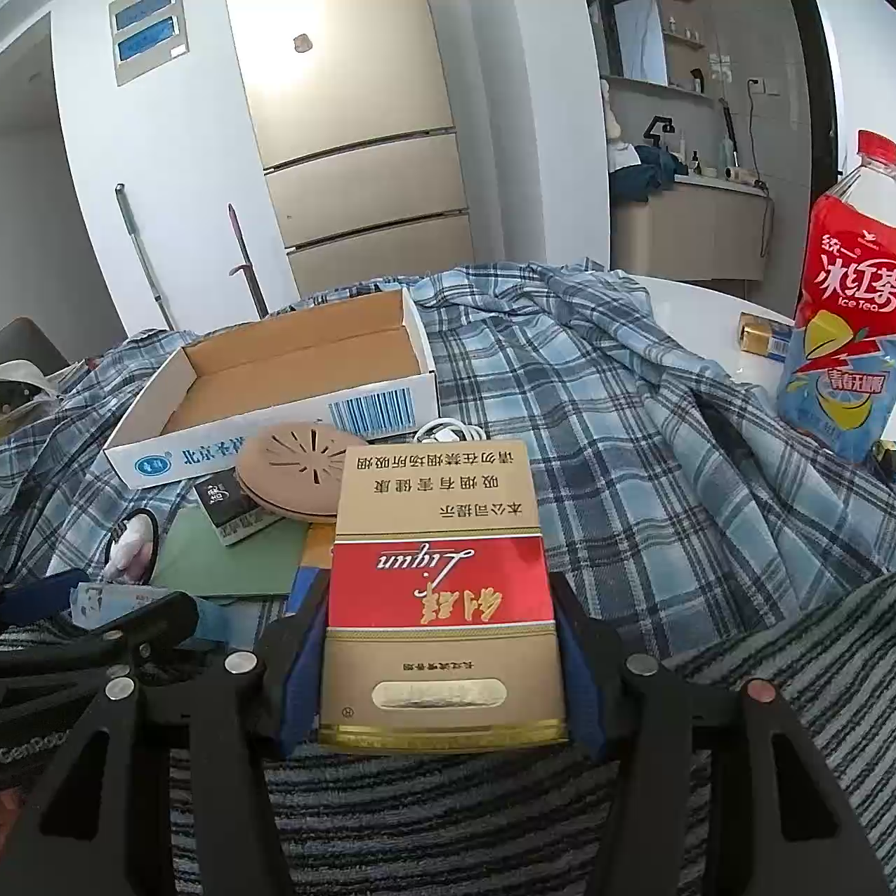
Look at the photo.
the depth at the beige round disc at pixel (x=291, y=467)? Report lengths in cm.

21 cm

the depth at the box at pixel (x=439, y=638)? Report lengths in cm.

9 cm

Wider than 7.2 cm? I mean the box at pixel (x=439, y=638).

no

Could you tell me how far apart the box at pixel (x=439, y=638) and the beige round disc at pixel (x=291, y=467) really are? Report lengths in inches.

6 in

